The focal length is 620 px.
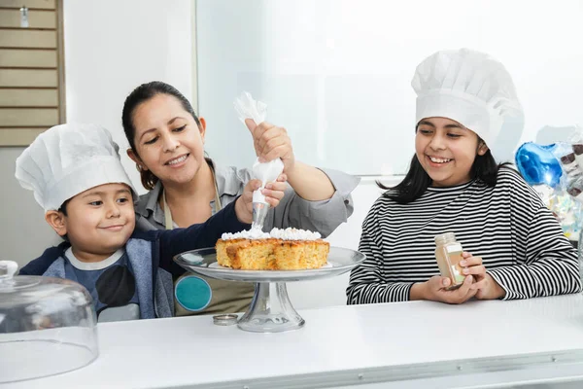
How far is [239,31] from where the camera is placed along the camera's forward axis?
102 inches

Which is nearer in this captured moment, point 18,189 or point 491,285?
point 491,285

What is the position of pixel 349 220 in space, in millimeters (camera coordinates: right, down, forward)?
(255, 114, 2736)

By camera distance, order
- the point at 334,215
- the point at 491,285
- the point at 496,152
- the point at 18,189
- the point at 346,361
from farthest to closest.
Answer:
the point at 496,152 → the point at 18,189 → the point at 334,215 → the point at 491,285 → the point at 346,361

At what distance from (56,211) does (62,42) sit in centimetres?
127

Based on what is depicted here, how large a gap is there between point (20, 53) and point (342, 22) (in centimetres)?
134

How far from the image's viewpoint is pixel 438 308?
1.07m

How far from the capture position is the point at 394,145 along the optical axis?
9.32 ft

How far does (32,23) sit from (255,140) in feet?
5.30

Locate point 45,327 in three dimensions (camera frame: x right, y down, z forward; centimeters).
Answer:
(-31, 16, 77)

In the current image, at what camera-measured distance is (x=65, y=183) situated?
126 cm

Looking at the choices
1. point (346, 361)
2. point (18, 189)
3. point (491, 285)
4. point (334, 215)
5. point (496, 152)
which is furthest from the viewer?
point (496, 152)

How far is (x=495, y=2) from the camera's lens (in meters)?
2.91

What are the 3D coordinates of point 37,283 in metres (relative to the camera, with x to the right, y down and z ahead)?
(-0.33, 0.12, 0.81)

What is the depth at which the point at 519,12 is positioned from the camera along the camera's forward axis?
2939 millimetres

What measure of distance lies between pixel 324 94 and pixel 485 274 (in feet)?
5.74

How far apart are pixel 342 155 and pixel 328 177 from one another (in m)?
1.37

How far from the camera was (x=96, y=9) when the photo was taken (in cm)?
238

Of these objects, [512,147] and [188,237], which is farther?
[512,147]

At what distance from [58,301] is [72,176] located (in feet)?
1.74

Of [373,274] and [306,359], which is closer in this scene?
[306,359]

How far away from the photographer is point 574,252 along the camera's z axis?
128cm

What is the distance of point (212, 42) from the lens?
101 inches
